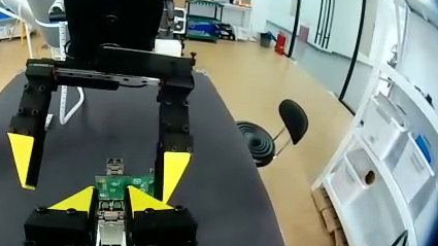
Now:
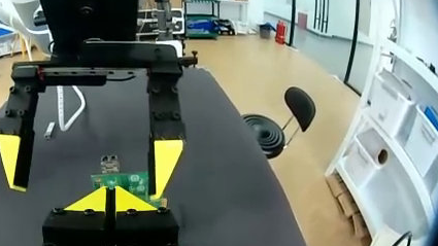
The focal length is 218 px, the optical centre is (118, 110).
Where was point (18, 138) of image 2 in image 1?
[31, 138]
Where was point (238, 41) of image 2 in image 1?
[238, 47]
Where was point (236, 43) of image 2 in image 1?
[235, 49]
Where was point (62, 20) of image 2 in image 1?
[83, 24]
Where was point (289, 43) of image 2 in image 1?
[288, 54]
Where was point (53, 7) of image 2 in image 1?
[76, 11]
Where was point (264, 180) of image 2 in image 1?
[254, 191]
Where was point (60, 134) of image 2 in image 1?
[58, 127]
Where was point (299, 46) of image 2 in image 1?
[298, 59]
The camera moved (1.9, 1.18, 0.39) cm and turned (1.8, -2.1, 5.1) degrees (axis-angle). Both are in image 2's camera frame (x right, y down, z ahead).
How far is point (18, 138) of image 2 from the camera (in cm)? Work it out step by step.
Same point in image 1: (31, 138)
Lens distortion: too large to triangulate
Depth by eye ≈ 13.5 cm
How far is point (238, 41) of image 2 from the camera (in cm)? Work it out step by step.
Same point in image 1: (238, 47)
Lens distortion: too large to triangulate
Depth by eye ≈ 323.5 cm
